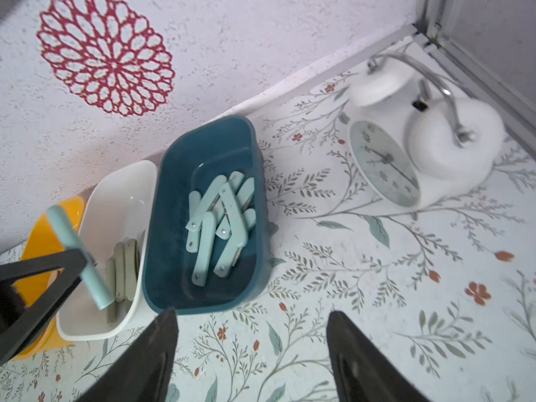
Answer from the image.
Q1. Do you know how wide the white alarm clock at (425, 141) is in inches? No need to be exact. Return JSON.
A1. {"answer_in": 5}

